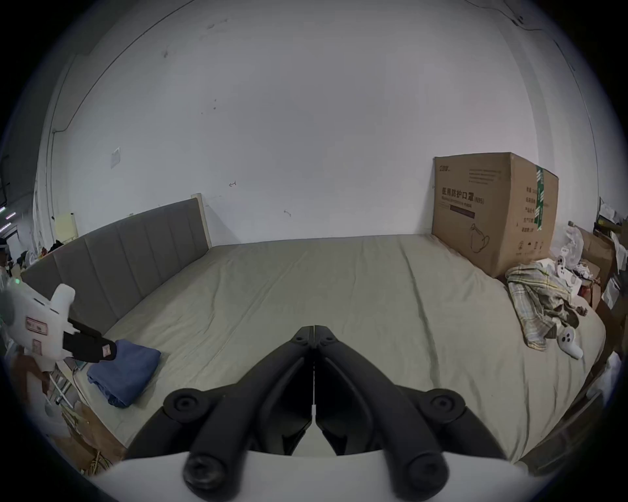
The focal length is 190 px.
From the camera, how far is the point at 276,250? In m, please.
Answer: About 0.985 metres
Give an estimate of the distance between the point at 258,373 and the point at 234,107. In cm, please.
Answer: About 131.0 centimetres
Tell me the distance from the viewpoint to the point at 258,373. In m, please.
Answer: About 0.064 metres
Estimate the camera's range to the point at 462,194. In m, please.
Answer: About 0.699 metres
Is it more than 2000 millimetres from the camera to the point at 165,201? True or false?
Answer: False
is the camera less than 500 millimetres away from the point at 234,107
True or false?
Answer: False
